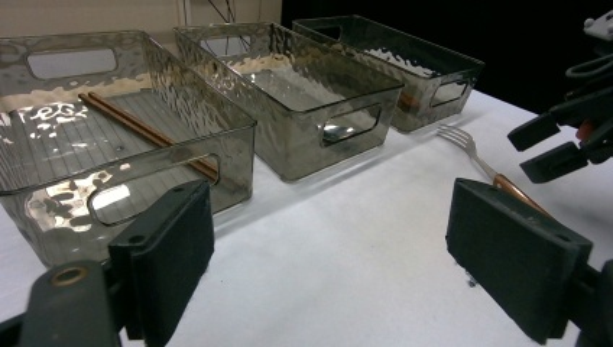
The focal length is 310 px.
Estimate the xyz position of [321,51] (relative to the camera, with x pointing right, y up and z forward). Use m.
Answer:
(0.021, 0.165, 0.423)

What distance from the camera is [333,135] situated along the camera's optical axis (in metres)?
0.365

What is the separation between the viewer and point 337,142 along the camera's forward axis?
1.031 ft

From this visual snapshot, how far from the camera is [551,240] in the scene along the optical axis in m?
0.063

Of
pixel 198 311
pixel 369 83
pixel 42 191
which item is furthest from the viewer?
pixel 369 83

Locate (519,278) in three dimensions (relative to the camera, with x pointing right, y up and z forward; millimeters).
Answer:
(48, -24, 70)

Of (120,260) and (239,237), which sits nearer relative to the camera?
(120,260)

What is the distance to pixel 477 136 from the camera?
0.432 meters

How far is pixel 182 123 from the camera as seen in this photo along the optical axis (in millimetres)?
358

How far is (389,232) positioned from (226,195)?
14.1 centimetres

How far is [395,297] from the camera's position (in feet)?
0.718

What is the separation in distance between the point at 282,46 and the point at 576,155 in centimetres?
39.4

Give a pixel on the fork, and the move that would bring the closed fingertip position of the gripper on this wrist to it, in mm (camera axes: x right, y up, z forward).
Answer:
[469,148], offset (193, 39, 276)

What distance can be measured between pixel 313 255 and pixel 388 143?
7.92 inches

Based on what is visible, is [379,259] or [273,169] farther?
[273,169]

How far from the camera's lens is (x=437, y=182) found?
0.333m

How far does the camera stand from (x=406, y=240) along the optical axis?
0.263 m

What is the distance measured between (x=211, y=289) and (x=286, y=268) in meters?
0.053
